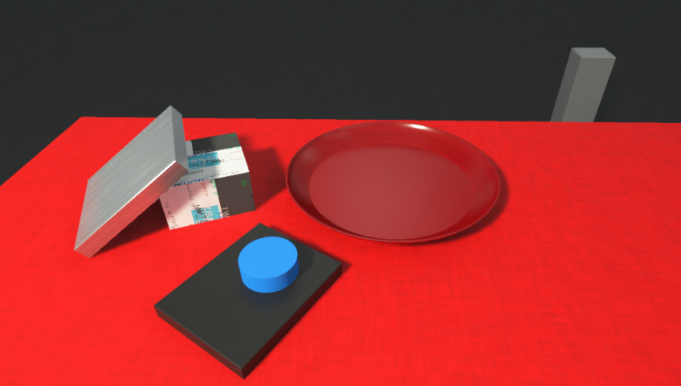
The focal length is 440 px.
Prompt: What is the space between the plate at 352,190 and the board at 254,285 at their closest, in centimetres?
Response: 1.6 cm.

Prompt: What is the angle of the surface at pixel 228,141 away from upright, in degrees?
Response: 90 degrees.

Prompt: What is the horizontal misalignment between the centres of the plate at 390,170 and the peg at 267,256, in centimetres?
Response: 12.1 cm.

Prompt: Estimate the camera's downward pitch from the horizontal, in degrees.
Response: 36 degrees.

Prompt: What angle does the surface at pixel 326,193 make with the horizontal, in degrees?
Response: 0 degrees.

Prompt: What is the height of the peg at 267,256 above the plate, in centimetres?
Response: 1.1 cm.

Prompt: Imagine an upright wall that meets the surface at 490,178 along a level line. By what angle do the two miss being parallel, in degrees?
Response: 47 degrees.

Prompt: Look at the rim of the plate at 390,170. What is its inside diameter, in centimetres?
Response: 15.4 cm.

